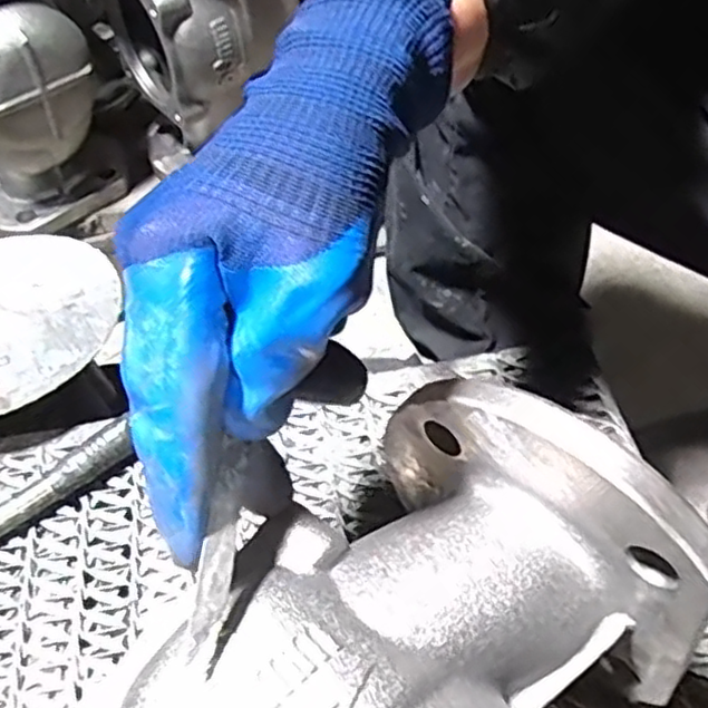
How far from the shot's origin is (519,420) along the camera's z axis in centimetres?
27.1

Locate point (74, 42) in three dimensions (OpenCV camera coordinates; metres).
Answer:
(-0.229, -0.255, 0.609)

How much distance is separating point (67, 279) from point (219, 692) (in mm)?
347

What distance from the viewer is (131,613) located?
0.400 metres

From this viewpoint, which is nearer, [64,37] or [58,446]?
[58,446]

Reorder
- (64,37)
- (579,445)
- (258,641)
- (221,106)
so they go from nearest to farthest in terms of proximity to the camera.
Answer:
(258,641) < (579,445) < (64,37) < (221,106)

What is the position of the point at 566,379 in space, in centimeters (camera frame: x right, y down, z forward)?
(13.0, 1.5, 47.5)

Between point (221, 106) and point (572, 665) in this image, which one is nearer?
point (572, 665)

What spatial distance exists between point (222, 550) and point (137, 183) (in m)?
0.590

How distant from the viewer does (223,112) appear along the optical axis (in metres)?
0.702

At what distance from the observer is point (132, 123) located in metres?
0.816

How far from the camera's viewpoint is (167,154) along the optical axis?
2.450 ft

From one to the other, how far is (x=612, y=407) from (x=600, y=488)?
21.7cm

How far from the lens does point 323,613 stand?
0.815 feet

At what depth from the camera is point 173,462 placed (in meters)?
0.221

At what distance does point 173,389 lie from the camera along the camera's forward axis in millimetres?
214

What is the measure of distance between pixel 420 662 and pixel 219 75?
21.59 inches

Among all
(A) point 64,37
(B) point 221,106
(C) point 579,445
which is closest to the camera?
(C) point 579,445

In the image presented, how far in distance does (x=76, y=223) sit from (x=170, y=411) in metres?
0.556

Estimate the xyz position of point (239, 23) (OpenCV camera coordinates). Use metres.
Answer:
(-0.098, -0.280, 0.636)

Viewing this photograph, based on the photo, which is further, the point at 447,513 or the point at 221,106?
the point at 221,106

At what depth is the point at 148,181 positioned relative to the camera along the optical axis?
0.765 m

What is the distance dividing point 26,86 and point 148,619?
428mm
